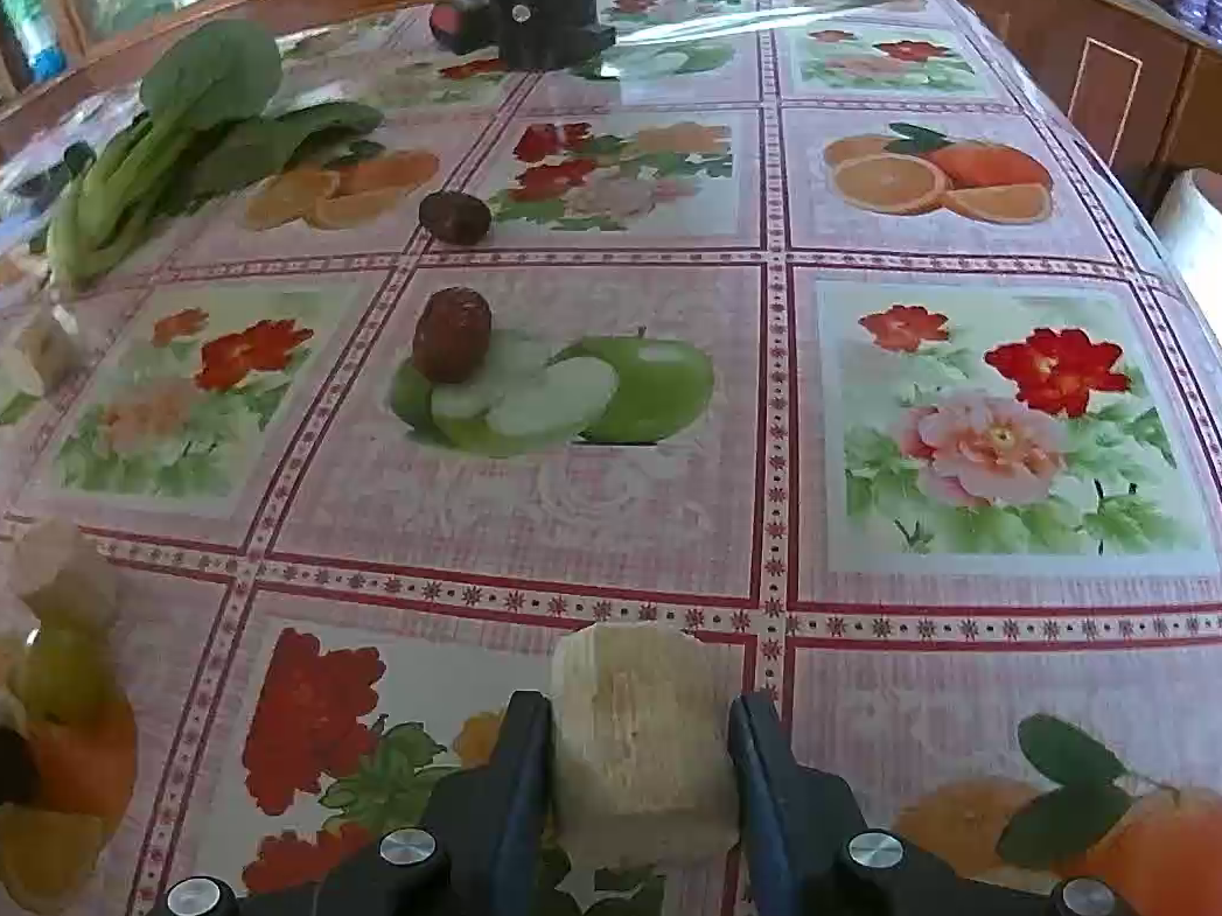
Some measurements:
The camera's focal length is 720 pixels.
### Teleop here, how wide is the larger pale chunk so I can set the jaws?
A) 3 centimeters
B) 9 centimeters
C) 5 centimeters
A)

### Say the depth of the grape.
A) 7 centimeters
B) 13 centimeters
B)

### Tell me how far it is between the larger pale chunk at (640,750) and the flowered tablecloth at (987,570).
A) 9 centimeters
B) 19 centimeters
A)

### Which sits further from the lens, the larger pale chunk or the flowered tablecloth?
A) the larger pale chunk
B) the flowered tablecloth
B)

